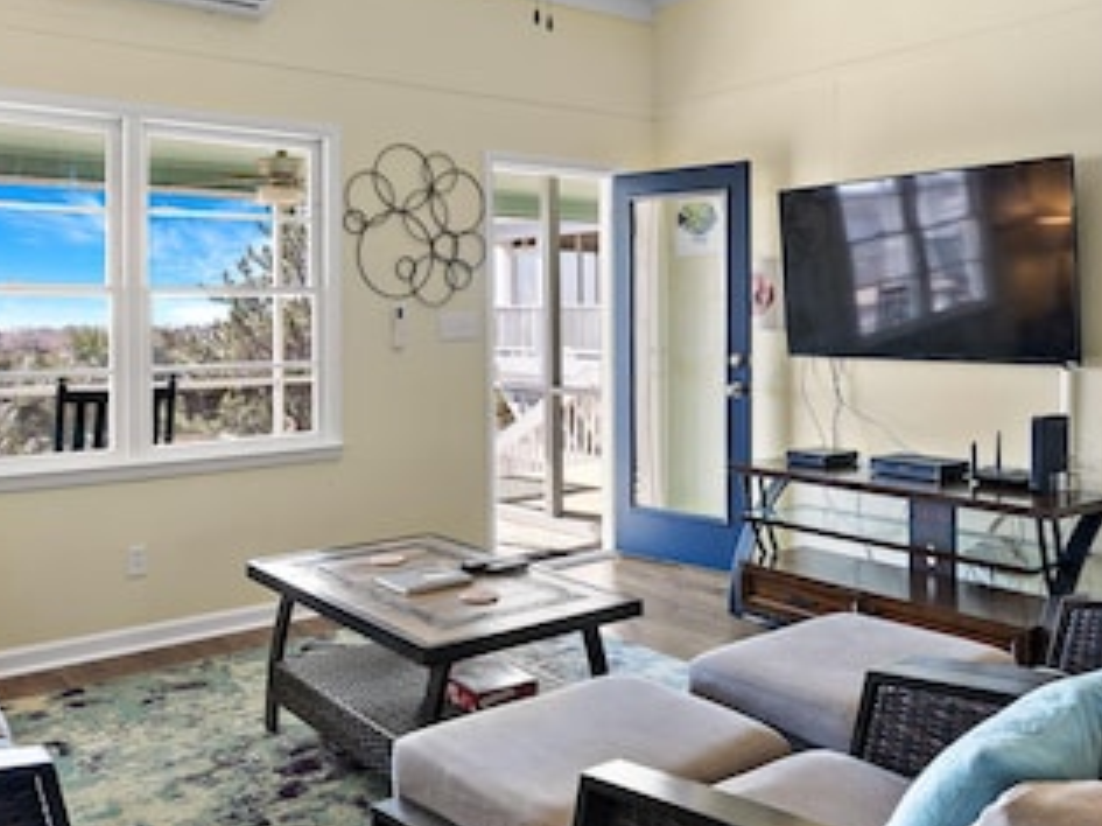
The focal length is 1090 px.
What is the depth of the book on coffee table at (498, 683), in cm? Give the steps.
Opposite edges: (444, 699), (535, 675)
Real span ≈ 24.8 cm
Span in the image = √((535 - 444)² + (699 - 675)²) = 94 px
Depth = focal length · real span / span in the image = 1090 · 24.8 / 94 = 287.6 cm
